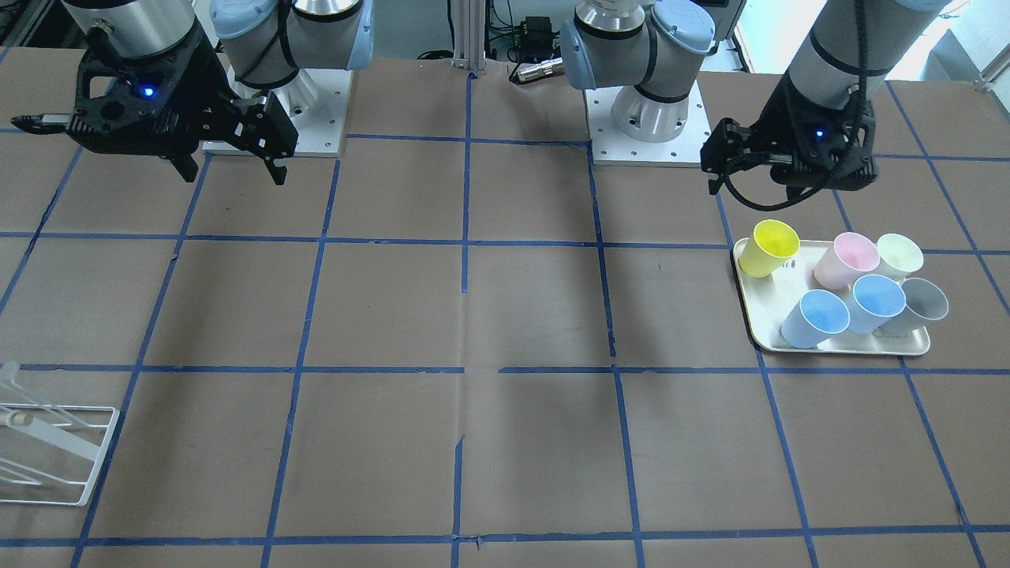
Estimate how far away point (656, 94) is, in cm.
101.9
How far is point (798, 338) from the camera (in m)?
0.87
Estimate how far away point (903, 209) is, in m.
1.05
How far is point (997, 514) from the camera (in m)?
0.78
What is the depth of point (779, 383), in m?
0.86
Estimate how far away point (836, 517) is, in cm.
76.7
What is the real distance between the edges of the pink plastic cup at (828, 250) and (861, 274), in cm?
6.2
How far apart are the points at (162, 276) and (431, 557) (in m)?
0.63
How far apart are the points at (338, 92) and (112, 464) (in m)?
0.77
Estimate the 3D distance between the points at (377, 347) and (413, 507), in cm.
24.9
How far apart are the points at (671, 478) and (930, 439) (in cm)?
40.9
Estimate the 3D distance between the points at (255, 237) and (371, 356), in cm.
30.8
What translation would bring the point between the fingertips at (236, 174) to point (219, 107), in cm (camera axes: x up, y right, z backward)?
3.8, 3.2, 9.3
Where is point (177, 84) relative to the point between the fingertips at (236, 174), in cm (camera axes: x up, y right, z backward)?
4.1, 2.4, 14.0
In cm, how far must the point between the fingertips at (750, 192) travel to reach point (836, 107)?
17.6
